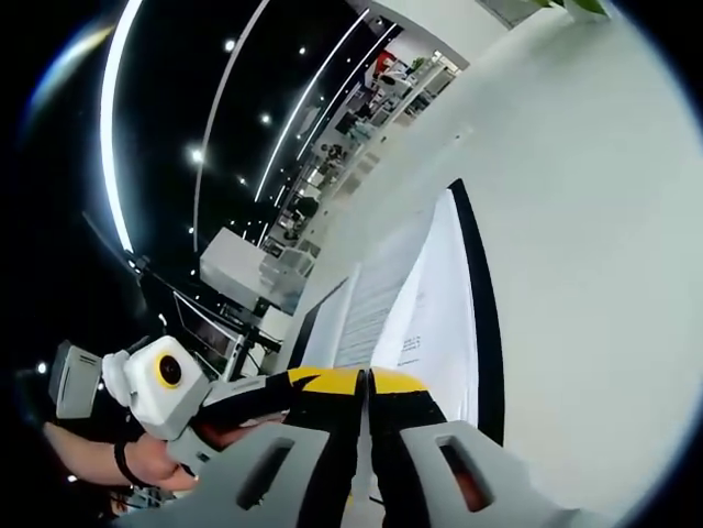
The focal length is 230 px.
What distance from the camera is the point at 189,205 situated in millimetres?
3039

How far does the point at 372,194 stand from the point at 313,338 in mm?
438

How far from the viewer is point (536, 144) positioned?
0.148 m

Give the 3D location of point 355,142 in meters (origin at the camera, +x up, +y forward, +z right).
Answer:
(2.937, 4.831, -0.114)

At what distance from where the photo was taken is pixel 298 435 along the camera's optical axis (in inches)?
2.07

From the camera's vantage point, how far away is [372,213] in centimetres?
52.7

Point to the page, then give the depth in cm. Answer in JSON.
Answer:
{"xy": [439, 298], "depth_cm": 17.3}

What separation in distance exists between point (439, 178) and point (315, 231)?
2.729 metres

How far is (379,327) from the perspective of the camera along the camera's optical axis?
0.746 ft

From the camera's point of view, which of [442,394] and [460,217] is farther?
[460,217]

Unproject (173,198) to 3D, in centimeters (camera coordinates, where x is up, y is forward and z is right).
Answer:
(108.0, 257.8, -286.9)

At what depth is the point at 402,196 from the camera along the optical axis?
411 mm

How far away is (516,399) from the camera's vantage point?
0.277ft

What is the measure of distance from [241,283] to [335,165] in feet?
10.787

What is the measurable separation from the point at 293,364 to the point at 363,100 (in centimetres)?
509.9

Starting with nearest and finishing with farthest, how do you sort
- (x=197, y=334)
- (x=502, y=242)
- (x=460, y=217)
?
(x=502, y=242) < (x=460, y=217) < (x=197, y=334)

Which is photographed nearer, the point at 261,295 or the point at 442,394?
the point at 442,394

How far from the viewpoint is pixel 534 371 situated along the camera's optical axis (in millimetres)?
85
